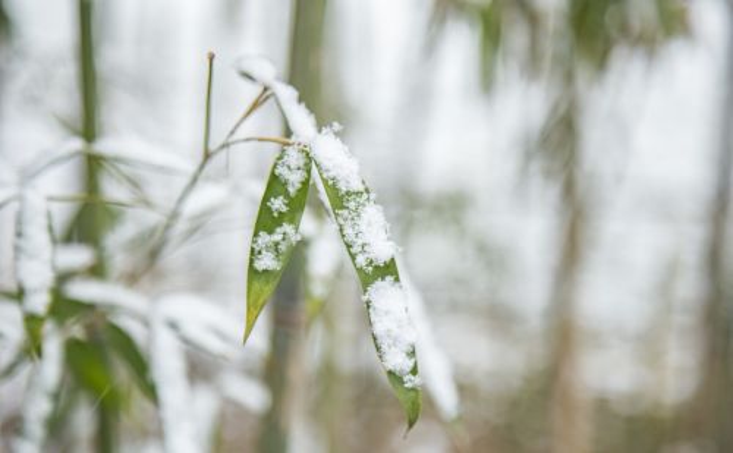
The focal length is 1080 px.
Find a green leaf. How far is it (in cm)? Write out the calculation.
Location: (365, 282)
Endpoints: (315, 161), (415, 420)
Size in pixels = sqrt((415 - 315)^2 + (420 - 161)^2) = 278 px
Actual size: about 9.5 cm
Distance from the camera = focal length * actual size / size in pixels = 1080 * 9.5 / 278 = 36.9 cm
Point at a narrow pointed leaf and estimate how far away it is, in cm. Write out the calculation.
Location: (371, 269)
Endpoints: (327, 134), (415, 421)
Size in pixels = sqrt((415 - 327)^2 + (421 - 134)^2) = 300 px
Actual size: about 10.3 cm
Distance from the camera = focal length * actual size / size in pixels = 1080 * 10.3 / 300 = 37.1 cm
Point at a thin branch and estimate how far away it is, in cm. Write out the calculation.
Location: (208, 103)
Endpoints: (204, 156), (211, 52)
Size in pixels = sqrt((211 - 204)^2 + (156 - 52)^2) = 104 px
Actual size: about 4.2 cm
Distance from the camera = focal length * actual size / size in pixels = 1080 * 4.2 / 104 = 43.6 cm
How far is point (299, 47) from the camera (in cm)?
54.4
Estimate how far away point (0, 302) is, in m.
0.587
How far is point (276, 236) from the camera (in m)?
0.382
